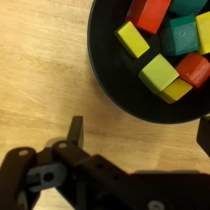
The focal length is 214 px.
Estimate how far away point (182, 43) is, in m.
0.23
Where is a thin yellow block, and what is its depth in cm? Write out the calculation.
Pixel: (132, 39)
Opposite edges: (121, 26), (142, 54)
Span in pixels = sqrt((142 - 121)^2 + (54 - 26)^2) = 35 px
Physical span: about 3.8 cm
Depth = focal length * physical span / span in pixels = 214 * 3.8 / 35 = 23.2 cm
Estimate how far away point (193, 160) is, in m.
0.31
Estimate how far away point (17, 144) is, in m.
0.29
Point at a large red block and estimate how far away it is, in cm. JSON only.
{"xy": [150, 14], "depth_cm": 22.3}
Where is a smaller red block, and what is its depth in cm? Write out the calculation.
Pixel: (194, 69)
Opposite edges: (183, 59), (206, 79)
Span in pixels = sqrt((206 - 183)^2 + (79 - 59)^2) = 30 px
Physical span: about 3.5 cm
Depth = focal length * physical span / span in pixels = 214 * 3.5 / 30 = 25.0 cm
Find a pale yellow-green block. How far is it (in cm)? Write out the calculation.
Pixel: (158, 74)
Opposite edges: (146, 85), (170, 64)
Span in pixels = sqrt((170 - 146)^2 + (85 - 64)^2) = 32 px
Physical span: about 3.8 cm
Depth = focal length * physical span / span in pixels = 214 * 3.8 / 32 = 25.4 cm
